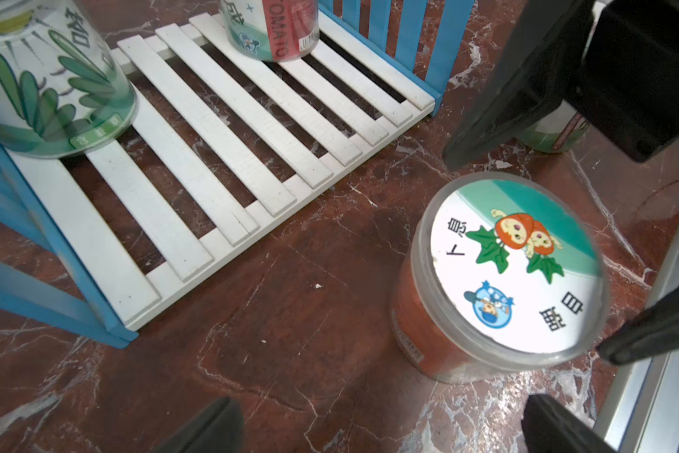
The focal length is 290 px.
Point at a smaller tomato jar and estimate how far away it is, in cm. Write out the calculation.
Location: (499, 304)
Edge pixels: (474, 173), (512, 372)
Span in pixels = √((512 - 474)² + (372 - 173)²) = 203 px
Actual span ≈ 8.2 cm
Distance from the camera = focal length × actual span / span in pixels = 290 × 8.2 / 203 = 11.7 cm
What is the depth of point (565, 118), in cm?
25.0
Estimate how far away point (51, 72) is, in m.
0.159
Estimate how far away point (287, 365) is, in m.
0.173
